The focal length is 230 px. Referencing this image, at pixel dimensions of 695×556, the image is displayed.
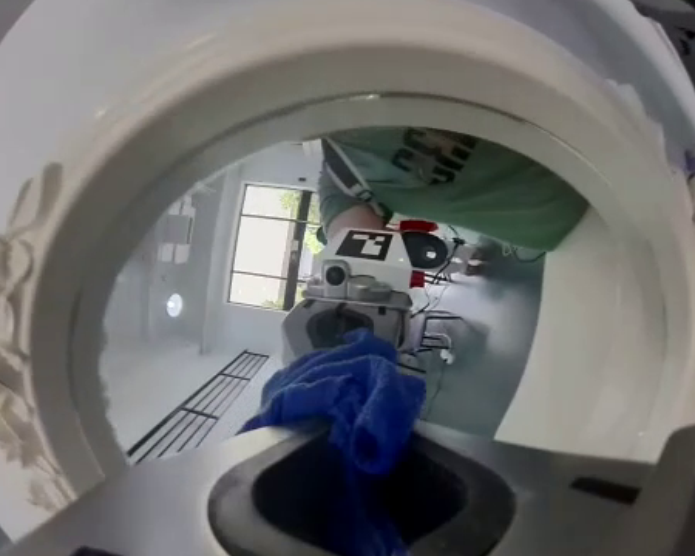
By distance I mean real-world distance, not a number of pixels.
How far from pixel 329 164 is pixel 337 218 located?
0.125m

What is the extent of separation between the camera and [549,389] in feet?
1.281

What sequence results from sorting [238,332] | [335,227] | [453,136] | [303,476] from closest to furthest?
1. [303,476]
2. [453,136]
3. [335,227]
4. [238,332]

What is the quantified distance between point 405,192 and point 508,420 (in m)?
0.654

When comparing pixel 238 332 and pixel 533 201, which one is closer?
pixel 533 201

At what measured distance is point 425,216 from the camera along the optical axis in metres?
0.538

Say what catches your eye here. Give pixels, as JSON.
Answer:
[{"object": "cloth", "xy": [349, 397]}, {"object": "glass", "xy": [244, 308]}]

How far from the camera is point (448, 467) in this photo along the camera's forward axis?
0.187 ft

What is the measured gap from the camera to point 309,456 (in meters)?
0.071

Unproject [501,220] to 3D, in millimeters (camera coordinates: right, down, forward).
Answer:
(355, -141, 482)

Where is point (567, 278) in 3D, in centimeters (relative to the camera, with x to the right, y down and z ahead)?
(51.1, -1.0, 42.4)

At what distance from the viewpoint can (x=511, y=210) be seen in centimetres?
45.7

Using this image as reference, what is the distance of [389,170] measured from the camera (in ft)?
1.537

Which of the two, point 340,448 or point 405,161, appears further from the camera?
point 405,161

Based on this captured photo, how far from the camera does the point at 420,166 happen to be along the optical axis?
444 millimetres

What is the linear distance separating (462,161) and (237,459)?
52.9 centimetres

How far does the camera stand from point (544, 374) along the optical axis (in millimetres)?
422

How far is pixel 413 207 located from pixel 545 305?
1.378ft
